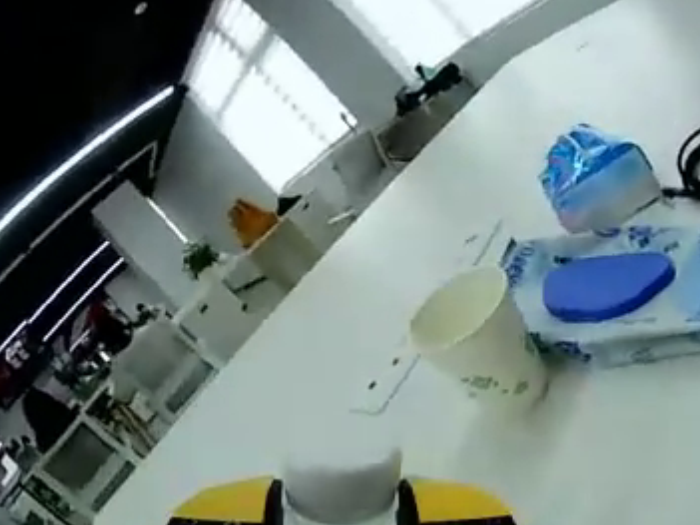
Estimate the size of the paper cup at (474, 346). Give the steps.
Actual span ≈ 9.5 cm
Opposite edges: (447, 281), (503, 412)
Apparent span = √((503 - 447)² + (412 - 281)²) = 142 px
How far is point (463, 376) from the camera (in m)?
0.243
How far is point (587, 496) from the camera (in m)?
0.178
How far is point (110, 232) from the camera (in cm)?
464.9
